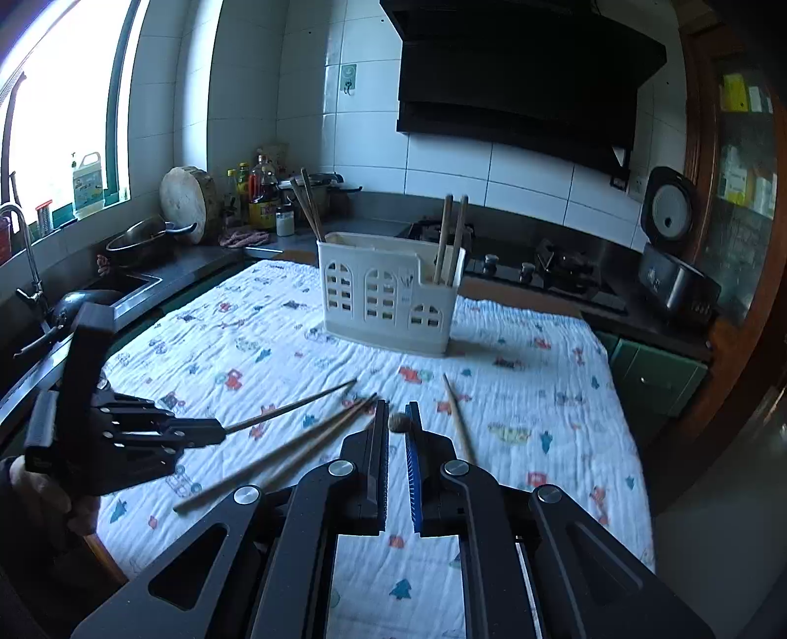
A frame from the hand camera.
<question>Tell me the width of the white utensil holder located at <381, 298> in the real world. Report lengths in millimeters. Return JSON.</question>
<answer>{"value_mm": 186}</answer>
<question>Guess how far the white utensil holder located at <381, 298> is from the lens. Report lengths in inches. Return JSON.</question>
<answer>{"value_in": 15.6}</answer>
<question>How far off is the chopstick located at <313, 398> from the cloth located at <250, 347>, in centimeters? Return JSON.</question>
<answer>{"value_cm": 15.0}</answer>
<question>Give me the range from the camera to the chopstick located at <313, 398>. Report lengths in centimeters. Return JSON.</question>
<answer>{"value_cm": 33.4}</answer>
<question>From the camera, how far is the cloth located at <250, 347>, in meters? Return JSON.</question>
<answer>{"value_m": 0.410}</answer>
